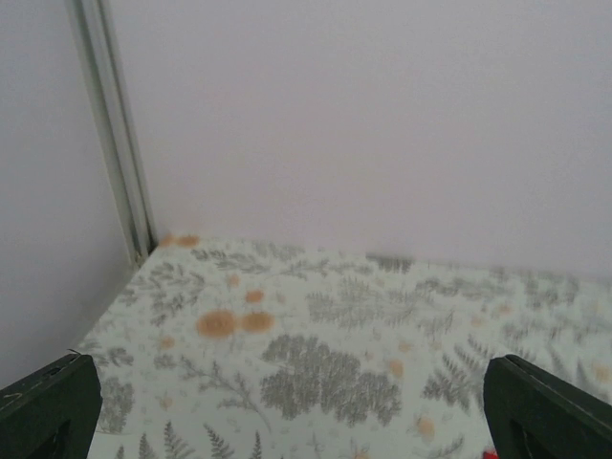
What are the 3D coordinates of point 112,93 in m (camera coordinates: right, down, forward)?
(-0.209, -0.147, 0.434)

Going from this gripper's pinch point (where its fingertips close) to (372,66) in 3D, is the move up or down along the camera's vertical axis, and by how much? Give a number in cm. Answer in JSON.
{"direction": "up", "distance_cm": 19.2}

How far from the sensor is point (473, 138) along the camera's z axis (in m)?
0.427

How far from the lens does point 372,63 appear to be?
40.2 centimetres

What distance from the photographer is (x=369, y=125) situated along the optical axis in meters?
0.437

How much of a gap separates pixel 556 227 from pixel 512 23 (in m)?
0.225

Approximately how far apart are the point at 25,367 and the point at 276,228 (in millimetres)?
303

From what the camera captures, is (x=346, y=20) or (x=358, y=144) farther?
(x=358, y=144)

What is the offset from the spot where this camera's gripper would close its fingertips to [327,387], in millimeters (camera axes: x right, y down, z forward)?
(21, 103, 264)

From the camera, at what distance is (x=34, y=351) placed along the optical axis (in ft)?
1.245

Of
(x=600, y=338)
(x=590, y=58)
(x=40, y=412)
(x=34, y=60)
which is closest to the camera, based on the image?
(x=40, y=412)

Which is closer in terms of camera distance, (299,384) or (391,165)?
(299,384)

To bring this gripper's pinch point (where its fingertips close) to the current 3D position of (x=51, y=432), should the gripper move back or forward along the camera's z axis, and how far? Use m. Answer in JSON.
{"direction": "back", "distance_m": 0.021}

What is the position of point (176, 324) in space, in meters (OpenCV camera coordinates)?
(-0.132, 0.097, 0.415)

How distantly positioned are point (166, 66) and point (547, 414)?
457 mm

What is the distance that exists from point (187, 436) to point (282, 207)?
0.907ft

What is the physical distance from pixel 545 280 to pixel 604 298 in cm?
5.8

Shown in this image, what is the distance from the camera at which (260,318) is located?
42.6 cm

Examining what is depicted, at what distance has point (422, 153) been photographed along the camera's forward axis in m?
0.444

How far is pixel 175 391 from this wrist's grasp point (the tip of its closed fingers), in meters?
0.296

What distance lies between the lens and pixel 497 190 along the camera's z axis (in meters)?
0.455

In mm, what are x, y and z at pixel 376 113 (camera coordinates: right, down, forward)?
(72, -119, 428)

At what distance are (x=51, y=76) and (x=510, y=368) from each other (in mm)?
430

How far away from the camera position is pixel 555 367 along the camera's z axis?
38.6 centimetres

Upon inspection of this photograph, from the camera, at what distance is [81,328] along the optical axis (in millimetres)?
447

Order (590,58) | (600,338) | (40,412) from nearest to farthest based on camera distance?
1. (40,412)
2. (590,58)
3. (600,338)

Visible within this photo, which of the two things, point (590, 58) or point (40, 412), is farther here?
point (590, 58)
